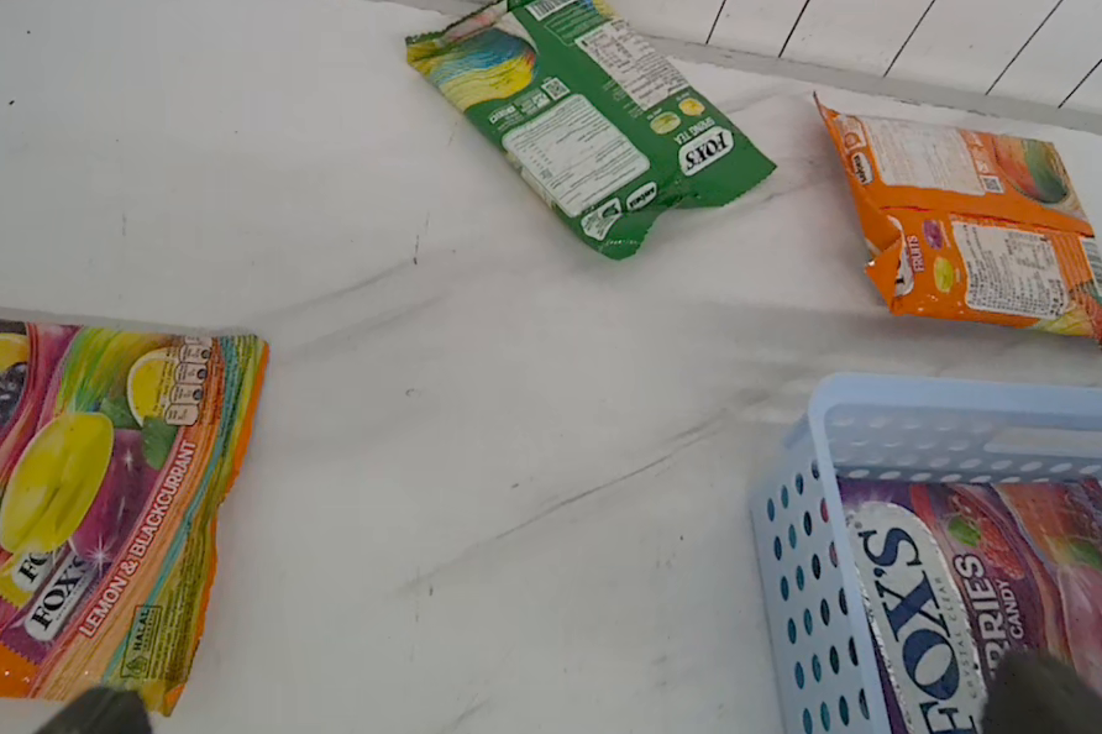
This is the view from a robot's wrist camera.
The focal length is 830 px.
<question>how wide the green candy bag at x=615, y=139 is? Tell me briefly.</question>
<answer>Around 16.0 centimeters across.</answer>
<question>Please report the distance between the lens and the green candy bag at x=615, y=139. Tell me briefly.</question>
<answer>Roughly 44.3 centimeters from the viewpoint.</answer>
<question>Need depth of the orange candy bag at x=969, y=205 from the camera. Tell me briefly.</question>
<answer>Maybe 46.2 centimeters.</answer>
